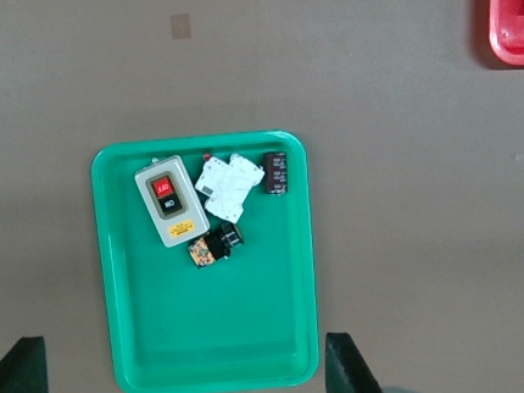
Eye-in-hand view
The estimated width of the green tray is 0.264 meters.
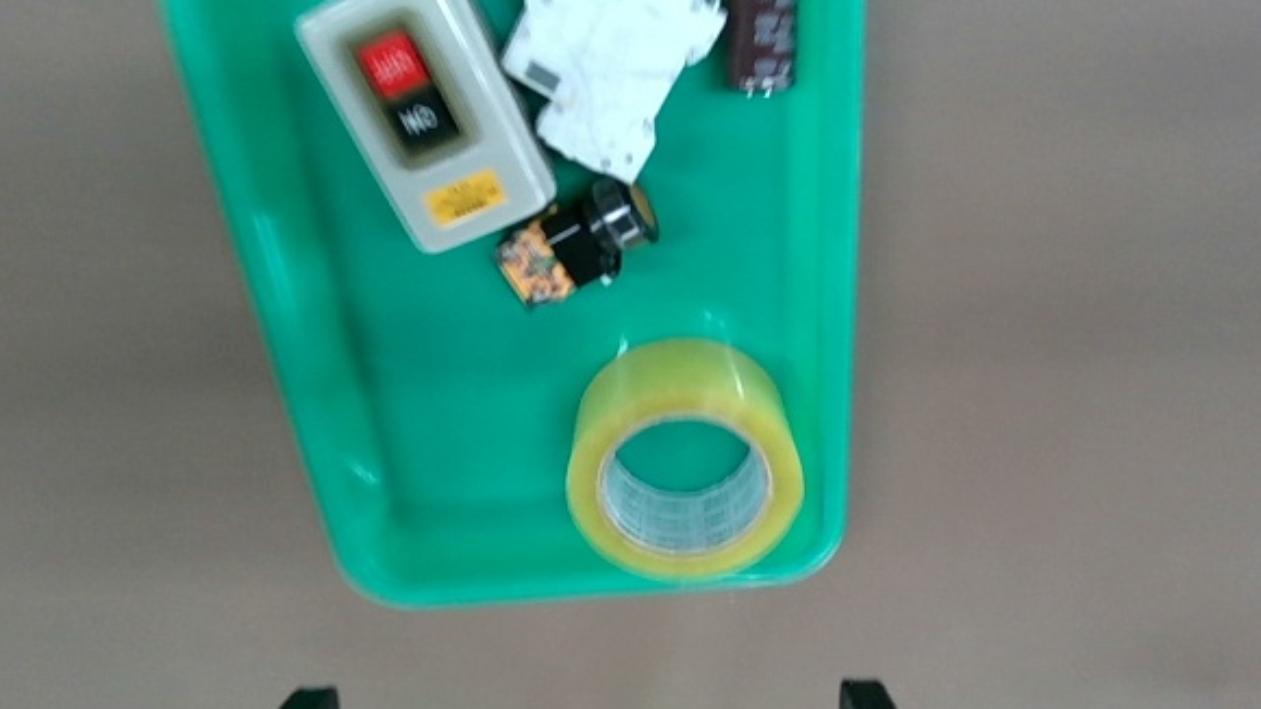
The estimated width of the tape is 0.105 meters.
